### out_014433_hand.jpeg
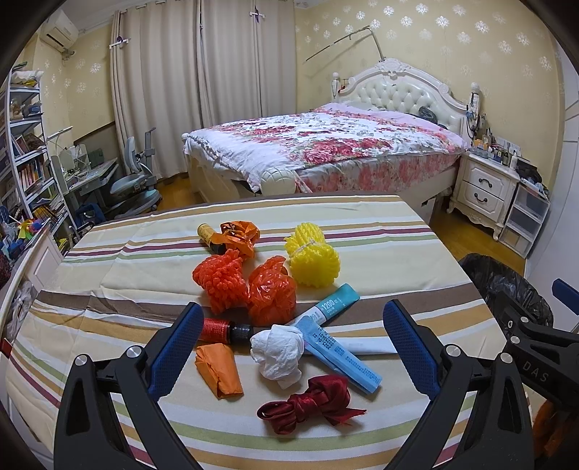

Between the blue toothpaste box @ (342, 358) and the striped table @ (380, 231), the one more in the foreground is the blue toothpaste box.
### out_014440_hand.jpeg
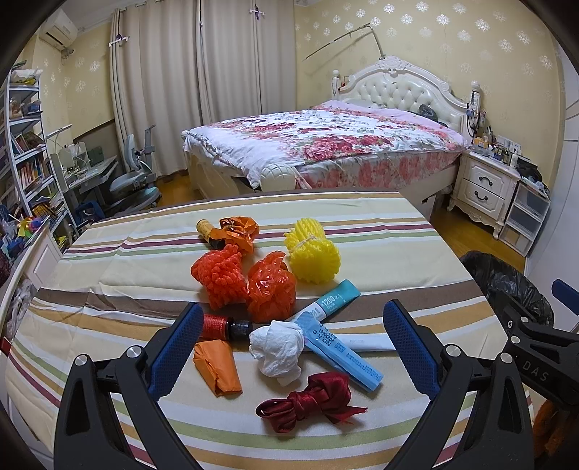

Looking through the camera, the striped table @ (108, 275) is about 0.258 m away.
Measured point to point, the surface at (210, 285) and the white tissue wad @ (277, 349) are 0.082 m apart.
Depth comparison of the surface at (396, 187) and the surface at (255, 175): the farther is the surface at (396, 187).
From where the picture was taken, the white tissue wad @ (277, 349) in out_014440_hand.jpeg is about 0.147 m away.
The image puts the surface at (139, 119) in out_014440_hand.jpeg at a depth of 1.804 m.
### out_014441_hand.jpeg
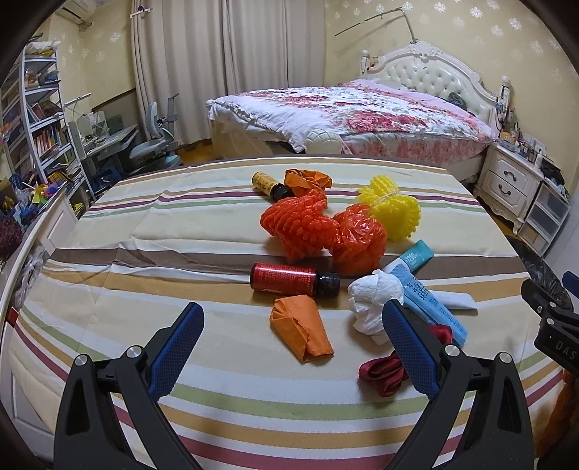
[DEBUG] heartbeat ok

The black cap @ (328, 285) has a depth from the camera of 0.168 m.
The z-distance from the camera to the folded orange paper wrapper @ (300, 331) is 0.144 m.
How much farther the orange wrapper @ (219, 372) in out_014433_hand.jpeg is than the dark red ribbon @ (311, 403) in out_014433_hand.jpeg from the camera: 0.028 m.
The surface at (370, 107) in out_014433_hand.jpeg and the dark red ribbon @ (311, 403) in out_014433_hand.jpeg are 2.526 m apart.
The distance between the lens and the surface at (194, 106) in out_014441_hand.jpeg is 2.072 m.
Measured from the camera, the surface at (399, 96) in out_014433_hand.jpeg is 1.722 m away.
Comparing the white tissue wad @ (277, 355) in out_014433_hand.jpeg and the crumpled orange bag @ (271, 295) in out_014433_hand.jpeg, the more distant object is the crumpled orange bag.
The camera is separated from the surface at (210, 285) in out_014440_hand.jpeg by 0.184 m.
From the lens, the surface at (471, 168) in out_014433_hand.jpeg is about 1.210 m away.
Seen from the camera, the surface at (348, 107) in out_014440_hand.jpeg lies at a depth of 1.940 m.
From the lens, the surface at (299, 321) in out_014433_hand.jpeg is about 0.184 m away.
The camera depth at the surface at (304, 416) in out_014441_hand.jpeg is 0.111 m.
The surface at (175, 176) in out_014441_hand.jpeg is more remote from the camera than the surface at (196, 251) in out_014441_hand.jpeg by 0.154 m.
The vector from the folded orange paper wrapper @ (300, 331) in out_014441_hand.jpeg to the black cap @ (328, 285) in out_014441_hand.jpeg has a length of 0.043 m.
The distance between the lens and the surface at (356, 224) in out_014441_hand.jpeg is 0.177 m.
